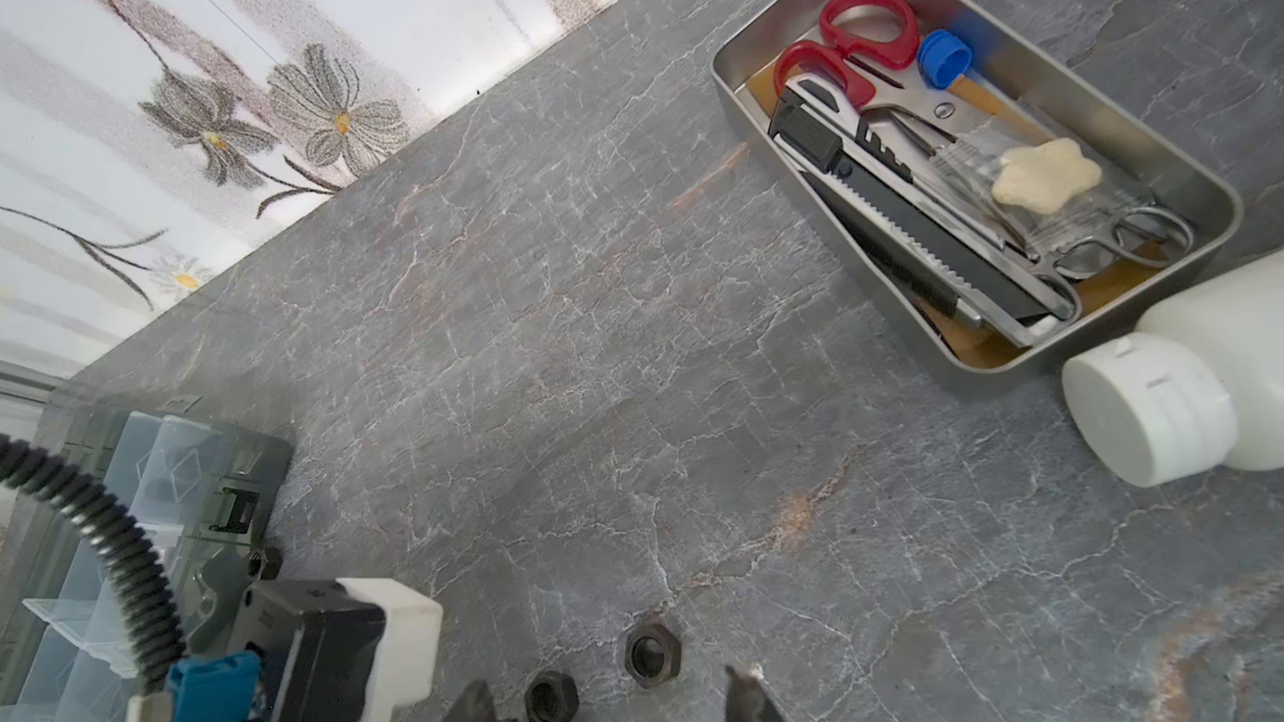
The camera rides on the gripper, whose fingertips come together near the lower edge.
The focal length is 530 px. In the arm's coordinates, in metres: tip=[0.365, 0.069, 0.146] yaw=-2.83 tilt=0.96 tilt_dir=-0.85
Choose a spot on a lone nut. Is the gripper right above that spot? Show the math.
Lone nut: pixel (653, 657)
Where the gripper would land: (777, 669)
Offset right in the image ≈ -0.050 m
Offset up in the image ≈ 0.005 m
Image right, in the arm's axes = (cos(yaw), sin(yaw)) = (cos(-2.83), sin(-2.83)) = (-0.952, -0.307)
Image up, in the arm's axes = (-sin(yaw), cos(yaw)) = (0.307, -0.952)
Move = offset right × image right + offset up × image up = -0.050 × (-0.952, -0.307) + 0.005 × (0.307, -0.952) = (0.049, 0.011) m
New position = tip + move = (0.365, 0.069) + (0.049, 0.011) = (0.414, 0.080) m
Distance to move = √(0.049² + 0.011²) = 0.050 m
Lined up (within 0.02 m)? 0.050 ≥ 0.02, so no
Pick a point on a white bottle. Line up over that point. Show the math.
White bottle: pixel (1220, 380)
Where the gripper would land: (777, 669)
Offset right in the image ≈ 0.130 m
Offset up in the image ≈ 0.068 m
Image right, in the arm's axes = (cos(yaw), sin(yaw)) = (cos(-2.83), sin(-2.83)) = (-0.952, -0.307)
Image up, in the arm's axes = (-sin(yaw), cos(yaw)) = (0.307, -0.952)
Move = offset right × image right + offset up × image up = 0.130 × (-0.952, -0.307) + 0.068 × (0.307, -0.952) = (-0.103, -0.105) m
New position = tip + move = (0.365, 0.069) + (-0.103, -0.105) = (0.262, -0.036) m
Distance to move = √((-0.103)² + (-0.105)²) = 0.147 m
Lined up before moving (within 0.02 m)? 0.147 ≥ 0.02, so no
